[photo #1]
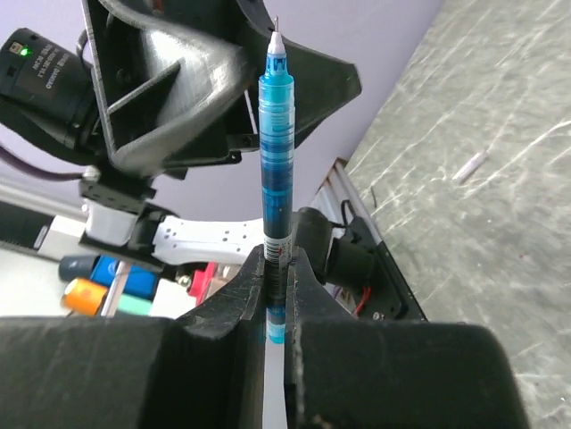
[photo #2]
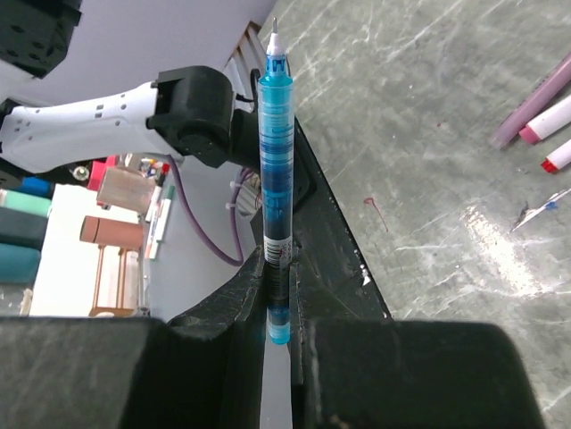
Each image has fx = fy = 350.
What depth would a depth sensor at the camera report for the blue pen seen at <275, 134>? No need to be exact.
approximately 10 centimeters
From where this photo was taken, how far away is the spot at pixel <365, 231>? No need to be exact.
approximately 30 centimeters
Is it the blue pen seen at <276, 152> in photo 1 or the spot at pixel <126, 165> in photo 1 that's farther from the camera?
the spot at pixel <126, 165> in photo 1
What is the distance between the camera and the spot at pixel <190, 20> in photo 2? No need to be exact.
approximately 57 centimeters
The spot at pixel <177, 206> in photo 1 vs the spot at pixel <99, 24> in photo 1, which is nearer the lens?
the spot at pixel <99, 24> in photo 1
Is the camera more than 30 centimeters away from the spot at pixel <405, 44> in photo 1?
yes
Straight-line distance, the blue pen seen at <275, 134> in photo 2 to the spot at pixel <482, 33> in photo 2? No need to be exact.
approximately 24 centimeters
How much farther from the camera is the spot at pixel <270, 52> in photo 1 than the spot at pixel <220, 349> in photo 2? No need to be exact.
4 centimeters
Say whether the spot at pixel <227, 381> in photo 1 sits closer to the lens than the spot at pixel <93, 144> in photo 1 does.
yes
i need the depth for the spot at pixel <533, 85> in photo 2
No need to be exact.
approximately 22 centimeters
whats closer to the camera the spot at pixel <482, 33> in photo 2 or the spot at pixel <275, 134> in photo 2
the spot at pixel <275, 134> in photo 2
